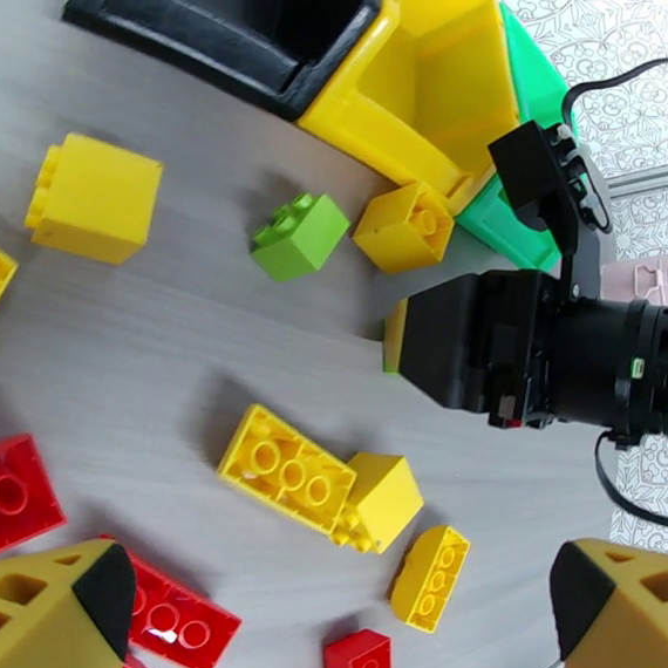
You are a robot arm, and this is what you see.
Q: To narrow the gap between the yellow lego near [91, 206] and the yellow brick near [423, 587] by nudging only the yellow brick near [423, 587], which side of the yellow brick near [423, 587] do you touch, left or right, in the camera's view?
A: right
Q: From the camera's perspective, if the gripper moves sideways to knock the yellow lego near [91, 206] aside, is the gripper side closest to the yellow lego near [91, 206] its right or left?
A: left
Q: Turn the image a quarter turn anticlockwise: which of the yellow lego near [91, 206] or the yellow brick near [423, 587] is then nearer the left-hand edge?
A: the yellow lego
